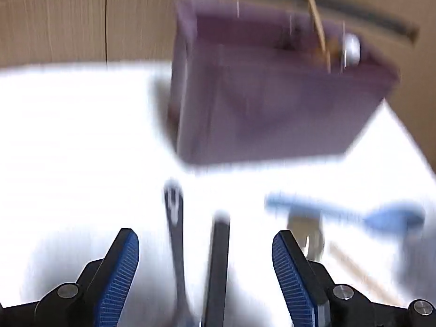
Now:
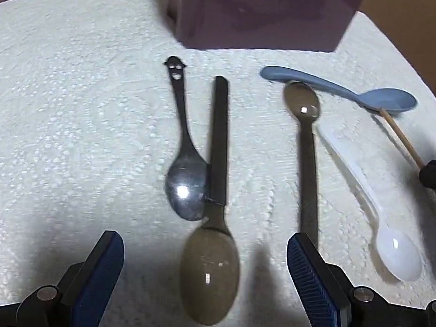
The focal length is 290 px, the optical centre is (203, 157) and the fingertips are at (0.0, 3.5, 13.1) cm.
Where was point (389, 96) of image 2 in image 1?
[398, 215]
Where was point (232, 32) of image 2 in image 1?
[237, 144]
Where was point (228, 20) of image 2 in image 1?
[234, 129]
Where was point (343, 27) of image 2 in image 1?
[356, 130]
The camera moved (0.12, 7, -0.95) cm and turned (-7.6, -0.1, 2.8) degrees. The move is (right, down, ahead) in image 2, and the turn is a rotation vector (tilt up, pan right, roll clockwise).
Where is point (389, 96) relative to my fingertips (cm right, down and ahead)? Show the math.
In image 1: (398, 215)
Lens distortion: too large to triangulate
Estimated depth ≈ 22.6 cm
Right of the camera ≈ 17.3 cm
Down from the camera ≈ -5.7 cm
Offset = (right, down, depth) - fingertips = (17.3, -5.7, 22.6) - (0.0, 3.5, 13.1) = (17.3, -9.2, 9.5) cm
Would closing now pinch that exact spot? no
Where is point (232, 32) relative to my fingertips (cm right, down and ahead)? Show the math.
In image 1: (237, 144)
Lens distortion: too large to triangulate
Estimated depth ≈ 22.8 cm
Right of the camera ≈ 2.4 cm
Down from the camera ≈ -10.5 cm
Offset = (right, down, depth) - fingertips = (2.4, -10.5, 22.8) - (0.0, 3.5, 13.1) = (2.4, -14.0, 9.7) cm
Would closing now pinch that exact spot? no
